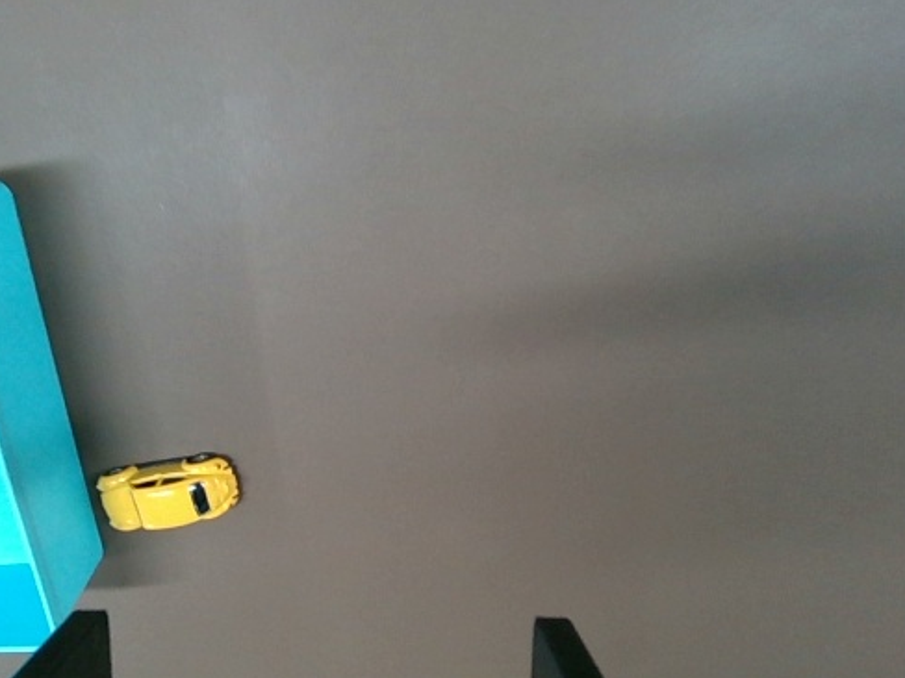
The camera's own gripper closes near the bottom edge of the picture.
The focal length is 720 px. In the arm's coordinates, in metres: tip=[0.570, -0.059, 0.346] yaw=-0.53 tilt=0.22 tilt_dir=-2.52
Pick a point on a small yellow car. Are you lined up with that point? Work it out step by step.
Small yellow car: pixel (169, 493)
Spot straight below the gripper: (397, 332)
Error right in the image ≈ -0.165 m
Error up in the image ≈ -0.113 m
Image right, in the arm's axes = (cos(yaw), sin(yaw)) = (cos(-0.53), sin(-0.53)) = (0.863, -0.506)
Image up, in the arm's axes = (-sin(yaw), cos(yaw)) = (0.506, 0.863)
Move = error right * image right + error up * image up = -0.165 * (0.863, -0.506) + (-0.113) * (0.506, 0.863) = (-0.200, -0.014) m
Goal = tip + move = (0.570, -0.059) + (-0.200, -0.014) = (0.370, -0.073) m
Length of the move = sqrt((-0.200)^2 + (-0.014)^2) = 0.200 m
Lined up (within 0.02 m)? 0.200 >= 0.02, so no
